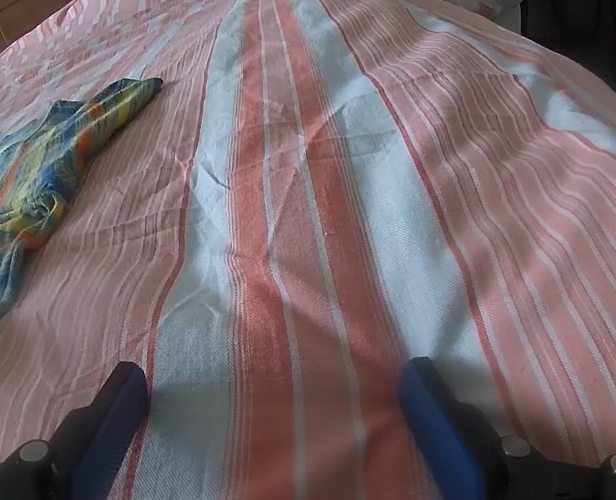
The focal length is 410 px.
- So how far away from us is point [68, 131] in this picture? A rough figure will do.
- 0.28m or so.
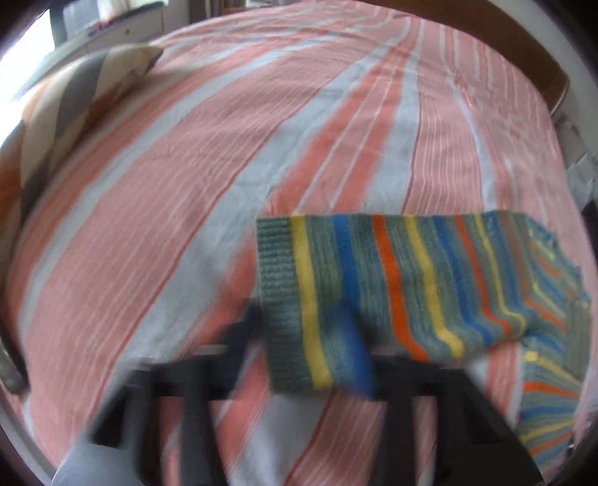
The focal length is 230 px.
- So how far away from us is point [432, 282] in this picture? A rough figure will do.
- 0.12m or so.
